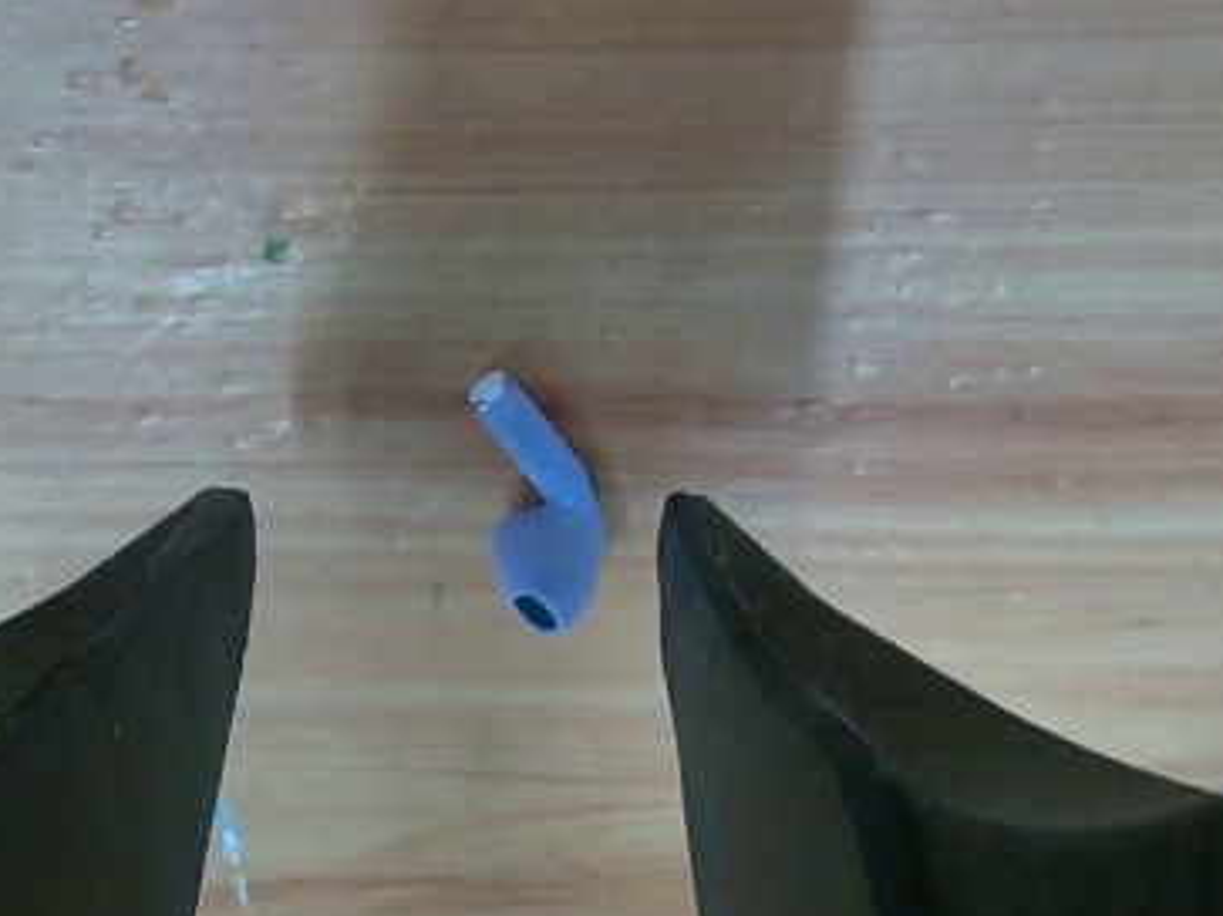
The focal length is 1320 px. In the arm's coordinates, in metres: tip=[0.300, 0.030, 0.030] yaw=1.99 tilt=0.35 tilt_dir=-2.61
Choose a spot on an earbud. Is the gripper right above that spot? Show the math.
Earbud: pixel (554, 543)
Going straight down, the gripper lands at: (463, 439)
Offset right in the picture ≈ 0.012 m
Offset up in the picture ≈ -0.011 m
Picture right, in the arm's axes = (cos(yaw), sin(yaw)) = (cos(1.99), sin(1.99)) = (-0.407, 0.913)
Picture up, in the arm's axes = (-sin(yaw), cos(yaw)) = (-0.913, -0.407)
Move = offset right × picture right + offset up × picture up = 0.012 × (-0.407, 0.913) + (-0.011) × (-0.913, -0.407) = (0.005, 0.015) m
Goal = tip + move = (0.300, 0.030) + (0.005, 0.015) = (0.305, 0.045) m
Distance to move = √(0.005² + 0.015²) = 0.016 m
Lined up (within 0.02 m)? 0.016 < 0.02, so yes
